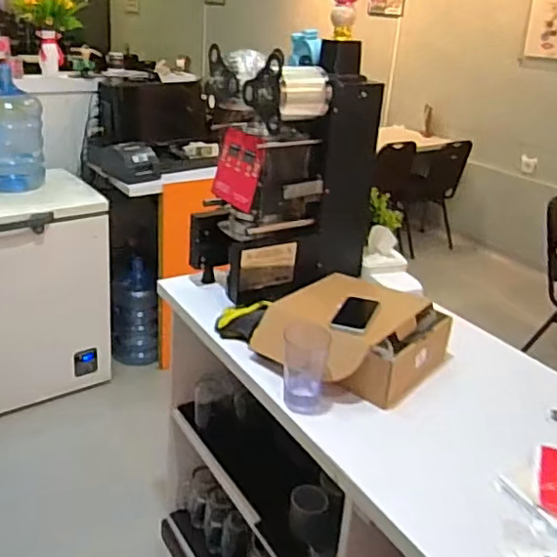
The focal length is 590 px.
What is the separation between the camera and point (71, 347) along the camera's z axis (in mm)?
2439

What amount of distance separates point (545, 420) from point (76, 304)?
5.846 ft

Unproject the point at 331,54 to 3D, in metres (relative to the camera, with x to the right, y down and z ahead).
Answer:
(0.124, -0.538, 1.361)

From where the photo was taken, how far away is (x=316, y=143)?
1.336m

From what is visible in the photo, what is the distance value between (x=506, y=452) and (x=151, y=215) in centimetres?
183.8

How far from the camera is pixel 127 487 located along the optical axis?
230.1 centimetres

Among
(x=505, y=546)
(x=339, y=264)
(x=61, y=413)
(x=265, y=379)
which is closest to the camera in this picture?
(x=505, y=546)

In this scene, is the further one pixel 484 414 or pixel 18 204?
pixel 18 204

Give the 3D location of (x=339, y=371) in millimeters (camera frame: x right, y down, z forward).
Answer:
(111, 168, 1174)

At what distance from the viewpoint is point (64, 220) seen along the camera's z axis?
87.12 inches

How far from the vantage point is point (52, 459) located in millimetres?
2258

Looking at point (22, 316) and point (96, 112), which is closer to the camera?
point (22, 316)

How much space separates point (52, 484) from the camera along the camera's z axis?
2.221 meters

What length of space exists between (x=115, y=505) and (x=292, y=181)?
1541mm

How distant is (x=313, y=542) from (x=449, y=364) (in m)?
0.458

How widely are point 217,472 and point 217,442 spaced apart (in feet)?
0.279

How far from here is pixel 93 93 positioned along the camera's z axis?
2.664 metres

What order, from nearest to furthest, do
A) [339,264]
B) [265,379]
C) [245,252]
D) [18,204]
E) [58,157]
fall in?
1. [265,379]
2. [245,252]
3. [339,264]
4. [18,204]
5. [58,157]

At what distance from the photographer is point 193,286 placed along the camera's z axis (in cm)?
154.3

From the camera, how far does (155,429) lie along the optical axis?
2.415m

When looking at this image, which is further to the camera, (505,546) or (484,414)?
(484,414)

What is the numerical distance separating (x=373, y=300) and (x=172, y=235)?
1.299 m

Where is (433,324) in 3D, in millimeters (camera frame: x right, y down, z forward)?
(315, 86, 1276)
